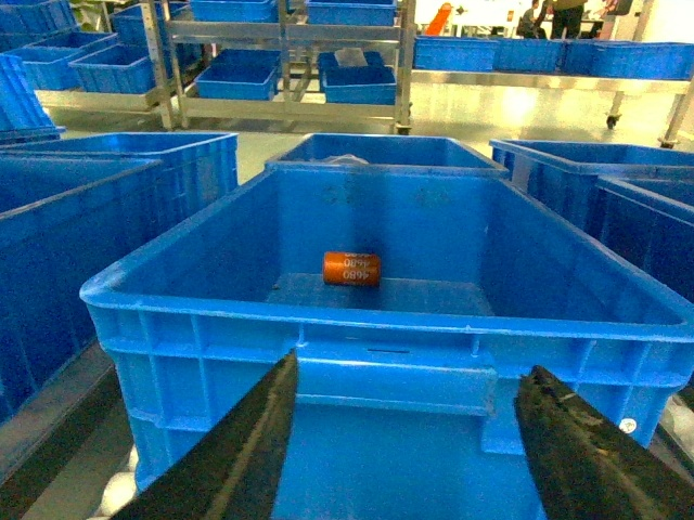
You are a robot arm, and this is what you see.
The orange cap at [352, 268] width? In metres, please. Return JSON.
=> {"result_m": 0.047}
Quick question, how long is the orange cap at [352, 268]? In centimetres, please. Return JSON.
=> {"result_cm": 8.0}
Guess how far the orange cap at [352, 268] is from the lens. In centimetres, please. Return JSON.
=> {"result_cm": 60.2}
